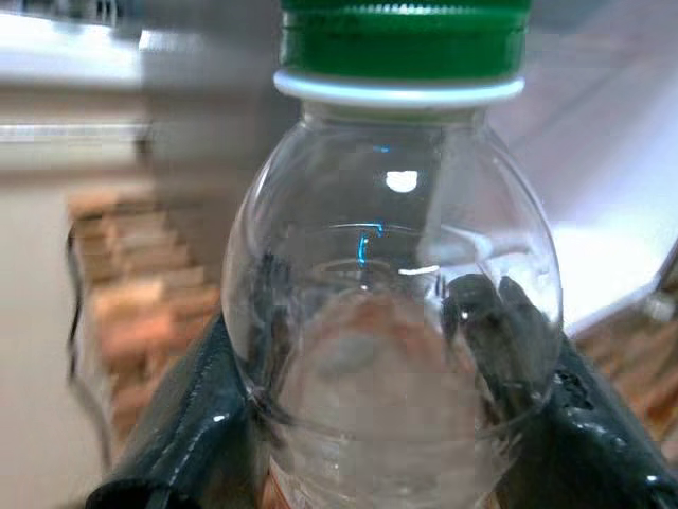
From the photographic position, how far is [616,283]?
0.42 metres

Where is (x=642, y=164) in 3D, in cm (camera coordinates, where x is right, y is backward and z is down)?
(28.8, -40.8, -8.2)

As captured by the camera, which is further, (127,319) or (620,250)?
(620,250)

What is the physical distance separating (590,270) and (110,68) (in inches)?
21.01

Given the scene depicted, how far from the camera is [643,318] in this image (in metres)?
0.42

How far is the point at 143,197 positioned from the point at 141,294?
0.20m

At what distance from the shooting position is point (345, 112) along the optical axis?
2.57 inches

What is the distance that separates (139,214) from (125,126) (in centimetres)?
10.0

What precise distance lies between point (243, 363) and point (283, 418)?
11 millimetres

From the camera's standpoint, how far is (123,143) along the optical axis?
0.47 metres

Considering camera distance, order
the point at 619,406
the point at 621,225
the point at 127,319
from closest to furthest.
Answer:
the point at 619,406 → the point at 127,319 → the point at 621,225

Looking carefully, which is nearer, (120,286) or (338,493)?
(338,493)

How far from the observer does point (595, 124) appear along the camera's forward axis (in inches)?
17.03

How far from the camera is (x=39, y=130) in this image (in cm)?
42.9

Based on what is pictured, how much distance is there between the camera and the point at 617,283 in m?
0.42

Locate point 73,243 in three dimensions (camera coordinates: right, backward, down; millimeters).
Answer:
(-294, -464, -8)

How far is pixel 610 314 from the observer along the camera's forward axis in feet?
1.24

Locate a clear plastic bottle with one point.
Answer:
[388, 317]
